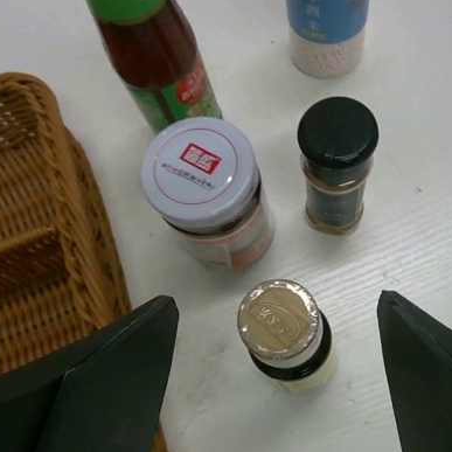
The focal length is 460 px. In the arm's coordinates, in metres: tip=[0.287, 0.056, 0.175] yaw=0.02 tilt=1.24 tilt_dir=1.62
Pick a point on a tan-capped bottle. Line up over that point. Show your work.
Tan-capped bottle: at (283, 333)
Going straight down, the gripper lands at: (282, 315)
Error right in the picture ≈ 0.000 m
Error up in the picture ≈ -0.006 m
Picture right, in the arm's axes = (cos(yaw), sin(yaw)) = (cos(0.02), sin(0.02)) = (1.000, 0.020)
Picture up, in the arm's axes = (-sin(yaw), cos(yaw)) = (-0.020, 1.000)
Move = error right × picture right + error up × picture up = 0.000 × (1.000, 0.020) + (-0.006) × (-0.020, 1.000) = (0.000, -0.006) m
Target = tip + move = (0.287, 0.056) + (0.000, -0.006) = (0.287, 0.050) m
Length of the move = √(0.000² + (-0.006)²) = 0.006 m
Lined up before the move (within 0.02 m)? 0.006 < 0.02, so yes
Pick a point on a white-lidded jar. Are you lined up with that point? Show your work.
White-lidded jar: at (202, 188)
Going straight down, the gripper lands at: (282, 315)
Error right in the picture ≈ -0.045 m
Error up in the picture ≈ 0.076 m
Picture right, in the arm's axes = (cos(yaw), sin(yaw)) = (cos(0.02), sin(0.02)) = (1.000, 0.020)
Picture up, in the arm's axes = (-sin(yaw), cos(yaw)) = (-0.020, 1.000)
Move = error right × picture right + error up × picture up = -0.045 × (1.000, 0.020) + 0.076 × (-0.020, 1.000) = (-0.047, 0.075) m
Target = tip + move = (0.287, 0.056) + (-0.047, 0.075) = (0.240, 0.131) m
Length of the move = √((-0.047)² + 0.075²) = 0.089 m
Lined up (within 0.02 m)? 0.089 ≥ 0.02, so no
